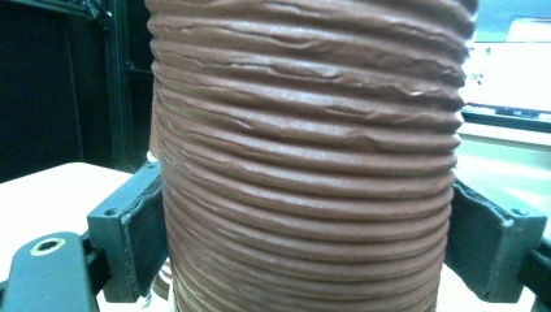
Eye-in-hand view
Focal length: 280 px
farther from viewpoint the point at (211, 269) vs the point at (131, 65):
The point at (131, 65)
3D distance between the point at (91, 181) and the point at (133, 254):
57.3 centimetres
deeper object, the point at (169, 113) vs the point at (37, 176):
The point at (37, 176)
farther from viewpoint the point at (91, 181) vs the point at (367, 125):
The point at (91, 181)
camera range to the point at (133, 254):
6.9 centimetres
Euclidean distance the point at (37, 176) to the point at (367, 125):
69.8 centimetres
